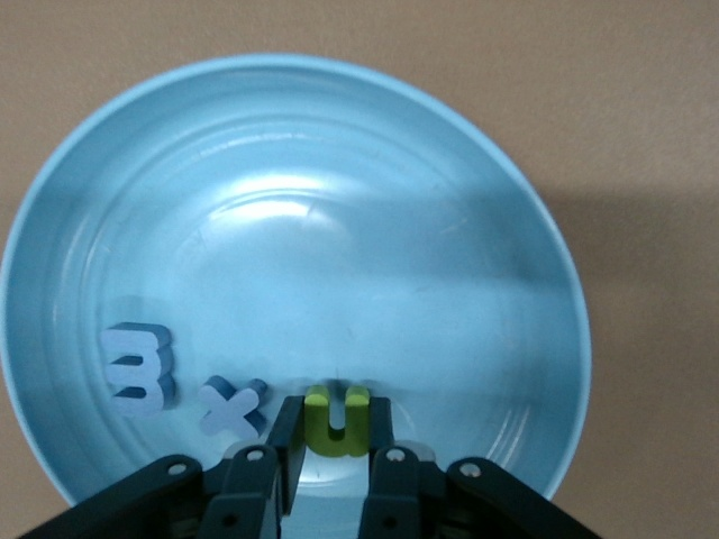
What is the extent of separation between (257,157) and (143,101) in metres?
0.038

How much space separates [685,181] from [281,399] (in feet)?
0.535

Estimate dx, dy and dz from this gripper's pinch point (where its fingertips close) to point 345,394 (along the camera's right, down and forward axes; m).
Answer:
(0.004, -0.016, 0.002)

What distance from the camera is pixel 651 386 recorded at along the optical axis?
0.522 feet

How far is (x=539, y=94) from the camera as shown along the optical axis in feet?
0.469

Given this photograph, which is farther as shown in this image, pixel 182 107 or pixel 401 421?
pixel 401 421

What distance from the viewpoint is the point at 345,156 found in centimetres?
14.6

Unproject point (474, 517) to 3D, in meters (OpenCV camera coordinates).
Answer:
(0.026, 0.057, 0.102)

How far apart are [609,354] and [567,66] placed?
0.332 feet

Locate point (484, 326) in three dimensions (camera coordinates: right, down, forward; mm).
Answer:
(43, 18, 154)

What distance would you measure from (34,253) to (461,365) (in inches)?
6.11

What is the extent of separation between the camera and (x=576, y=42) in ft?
0.456

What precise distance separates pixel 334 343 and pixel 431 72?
0.101 meters

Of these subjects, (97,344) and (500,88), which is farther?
(97,344)

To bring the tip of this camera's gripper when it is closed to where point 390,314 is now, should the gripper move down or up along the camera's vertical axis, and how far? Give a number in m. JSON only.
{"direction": "up", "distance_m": 0.047}

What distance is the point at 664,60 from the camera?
0.451ft

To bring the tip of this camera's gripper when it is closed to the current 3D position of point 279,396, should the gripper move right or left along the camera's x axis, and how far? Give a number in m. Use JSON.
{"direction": "left", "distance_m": 0.022}

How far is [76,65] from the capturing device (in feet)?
0.512

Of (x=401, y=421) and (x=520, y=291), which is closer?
(x=520, y=291)

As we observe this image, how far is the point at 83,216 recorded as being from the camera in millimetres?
153

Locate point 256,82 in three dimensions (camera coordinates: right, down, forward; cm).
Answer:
(-3.2, -5.8, 13.0)

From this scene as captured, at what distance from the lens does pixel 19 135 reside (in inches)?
6.44

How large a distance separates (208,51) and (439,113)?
8.7cm

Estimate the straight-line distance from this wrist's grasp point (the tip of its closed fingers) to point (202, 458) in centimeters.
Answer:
6.0

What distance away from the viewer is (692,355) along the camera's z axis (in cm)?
15.5
